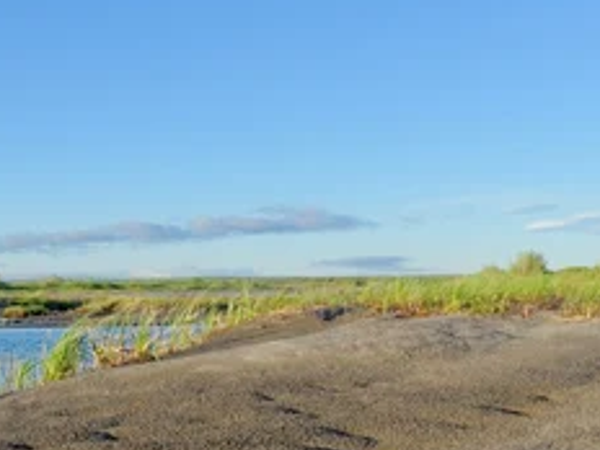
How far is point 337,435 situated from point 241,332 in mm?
7983

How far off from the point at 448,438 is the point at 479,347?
11.6 feet

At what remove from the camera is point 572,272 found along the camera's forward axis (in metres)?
22.7

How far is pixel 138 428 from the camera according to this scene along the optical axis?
202 inches

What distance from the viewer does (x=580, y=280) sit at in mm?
17406

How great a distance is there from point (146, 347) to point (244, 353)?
3.52 m

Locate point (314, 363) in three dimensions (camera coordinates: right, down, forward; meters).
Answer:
(0.10, 1.02, 7.51)

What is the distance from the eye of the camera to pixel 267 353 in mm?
7897

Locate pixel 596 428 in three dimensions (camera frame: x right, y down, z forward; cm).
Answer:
(136, 95, 492)

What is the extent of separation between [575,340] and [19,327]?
2357 centimetres

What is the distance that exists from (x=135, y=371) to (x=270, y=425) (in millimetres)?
2570

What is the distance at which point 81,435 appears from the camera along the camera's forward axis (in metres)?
4.89

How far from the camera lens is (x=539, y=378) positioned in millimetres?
6856

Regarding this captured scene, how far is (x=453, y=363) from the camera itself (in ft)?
24.8

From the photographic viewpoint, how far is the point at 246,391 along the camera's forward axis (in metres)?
6.24

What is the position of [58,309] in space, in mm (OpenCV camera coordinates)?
(-9714, 3364, 39859)

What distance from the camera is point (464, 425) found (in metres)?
5.36
